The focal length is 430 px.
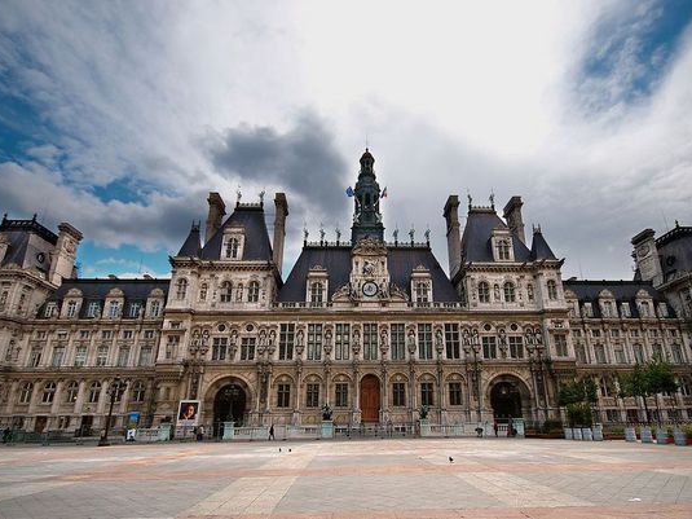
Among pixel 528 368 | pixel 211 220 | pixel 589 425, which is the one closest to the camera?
pixel 589 425

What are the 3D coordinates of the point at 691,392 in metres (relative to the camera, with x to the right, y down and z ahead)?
(39.14, 15.12, 47.87)

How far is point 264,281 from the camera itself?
46.4m

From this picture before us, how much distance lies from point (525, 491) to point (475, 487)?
1.18 m

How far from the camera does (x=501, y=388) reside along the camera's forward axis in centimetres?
4371

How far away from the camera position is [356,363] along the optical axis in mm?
42644

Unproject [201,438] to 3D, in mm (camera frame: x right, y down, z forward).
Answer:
(-12210, 15076, 35964)

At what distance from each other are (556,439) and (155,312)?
42.7 metres

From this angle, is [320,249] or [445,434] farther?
[320,249]

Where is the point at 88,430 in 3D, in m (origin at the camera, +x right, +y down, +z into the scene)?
(-26.79, 17.80, 44.48)

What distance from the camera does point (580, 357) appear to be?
49.0 meters

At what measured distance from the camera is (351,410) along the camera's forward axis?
135ft

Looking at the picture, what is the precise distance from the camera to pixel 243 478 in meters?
12.6

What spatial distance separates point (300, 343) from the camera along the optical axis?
4366 centimetres

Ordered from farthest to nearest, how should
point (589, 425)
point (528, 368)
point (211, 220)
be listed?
point (211, 220) > point (528, 368) > point (589, 425)

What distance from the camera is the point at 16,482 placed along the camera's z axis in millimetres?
12447

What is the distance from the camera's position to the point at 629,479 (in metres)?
11.0

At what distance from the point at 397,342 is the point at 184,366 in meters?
21.6

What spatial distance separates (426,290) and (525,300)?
35.6 feet

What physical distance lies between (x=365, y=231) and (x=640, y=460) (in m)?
39.5

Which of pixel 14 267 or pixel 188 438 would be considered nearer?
pixel 188 438

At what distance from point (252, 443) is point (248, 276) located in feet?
62.2
